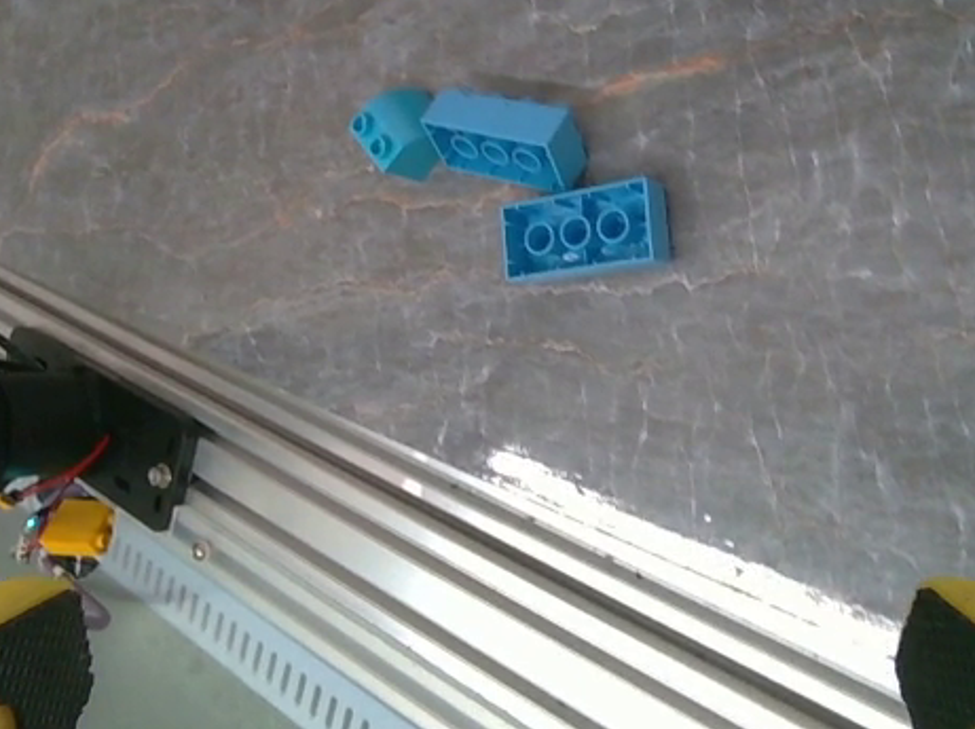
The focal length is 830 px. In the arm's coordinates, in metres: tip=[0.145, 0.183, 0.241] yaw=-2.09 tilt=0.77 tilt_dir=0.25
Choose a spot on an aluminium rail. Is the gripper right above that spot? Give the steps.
Aluminium rail: at (472, 647)
Spot straight below the gripper: (865, 444)
Error right in the image ≈ -0.165 m
Error up in the image ≈ -0.099 m
Image right, in the arm's axes = (cos(yaw), sin(yaw)) = (cos(-2.09), sin(-2.09)) = (-0.496, -0.868)
Image up, in the arm's axes = (-sin(yaw), cos(yaw)) = (0.868, -0.496)
Move = error right * image right + error up * image up = -0.165 * (-0.496, -0.868) + (-0.099) * (0.868, -0.496) = (-0.004, 0.192) m
New position = tip + move = (0.145, 0.183) + (-0.004, 0.192) = (0.141, 0.375) m
Length of the move = sqrt((-0.004)^2 + 0.192^2) = 0.192 m
Lined up (within 0.02 m)? 0.192 >= 0.02, so no
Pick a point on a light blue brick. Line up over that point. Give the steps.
Light blue brick: at (388, 129)
Spot straight below the gripper: (865, 444)
Error right in the image ≈ -0.186 m
Error up in the image ≈ 0.131 m
Image right, in the arm's axes = (cos(yaw), sin(yaw)) = (cos(-2.09), sin(-2.09)) = (-0.496, -0.868)
Image up, in the arm's axes = (-sin(yaw), cos(yaw)) = (0.868, -0.496)
Move = error right * image right + error up * image up = -0.186 * (-0.496, -0.868) + 0.131 * (0.868, -0.496) = (0.206, 0.096) m
New position = tip + move = (0.145, 0.183) + (0.206, 0.096) = (0.351, 0.279) m
Length of the move = sqrt(0.206^2 + 0.096^2) = 0.227 m
Lined up before moving (within 0.02 m)? 0.227 >= 0.02, so no
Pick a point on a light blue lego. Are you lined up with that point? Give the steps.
Light blue lego: at (610, 227)
Spot straight below the gripper: (865, 444)
Error right in the image ≈ -0.086 m
Error up in the image ≈ 0.080 m
Image right, in the arm's axes = (cos(yaw), sin(yaw)) = (cos(-2.09), sin(-2.09)) = (-0.496, -0.868)
Image up, in the arm's axes = (-sin(yaw), cos(yaw)) = (0.868, -0.496)
Move = error right * image right + error up * image up = -0.086 * (-0.496, -0.868) + 0.080 * (0.868, -0.496) = (0.112, 0.035) m
New position = tip + move = (0.145, 0.183) + (0.112, 0.035) = (0.257, 0.218) m
Length of the move = sqrt(0.112^2 + 0.035^2) = 0.117 m
Lined up (within 0.02 m)? 0.117 >= 0.02, so no
